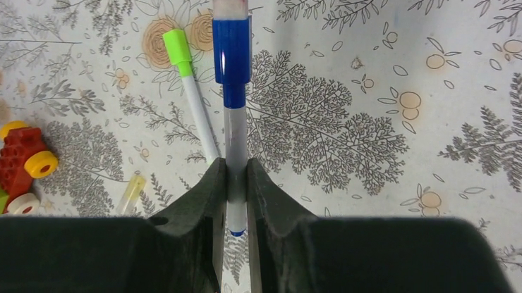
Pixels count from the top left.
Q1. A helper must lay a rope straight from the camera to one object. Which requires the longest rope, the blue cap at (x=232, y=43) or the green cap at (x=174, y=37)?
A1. the green cap

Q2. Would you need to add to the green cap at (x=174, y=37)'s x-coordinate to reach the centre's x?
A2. yes

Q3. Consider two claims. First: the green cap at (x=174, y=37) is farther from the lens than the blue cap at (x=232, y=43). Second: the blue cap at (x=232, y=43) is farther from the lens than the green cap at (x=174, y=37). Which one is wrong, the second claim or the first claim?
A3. the second claim

